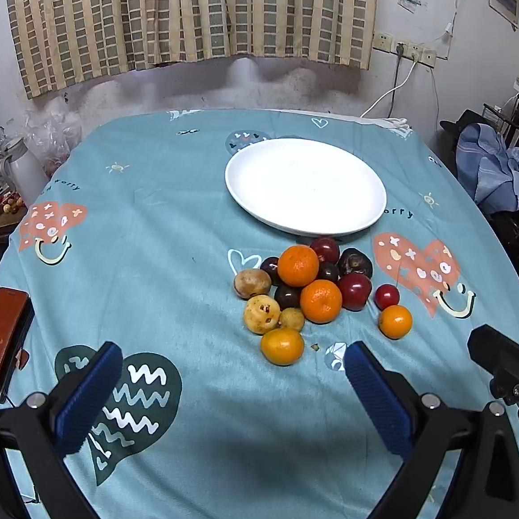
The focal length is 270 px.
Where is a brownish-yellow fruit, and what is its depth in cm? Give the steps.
Position in the image: (260, 316)
Opposite edges: (257, 333), (265, 295)
Size in pixels = √((265 - 257)² + (333 - 295)²) = 39 px
True size ≈ 3.9 cm
Distance = focal length × true size / size in pixels = 270 × 3.9 / 39 = 27.0 cm
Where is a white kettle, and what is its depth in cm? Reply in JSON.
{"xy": [21, 168], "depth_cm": 71.6}
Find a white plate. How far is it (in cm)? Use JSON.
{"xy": [300, 186], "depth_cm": 42.1}
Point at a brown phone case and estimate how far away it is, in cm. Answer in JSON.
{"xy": [8, 319], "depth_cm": 26.1}
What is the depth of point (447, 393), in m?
0.209
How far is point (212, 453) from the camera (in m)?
0.202
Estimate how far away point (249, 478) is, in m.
0.185
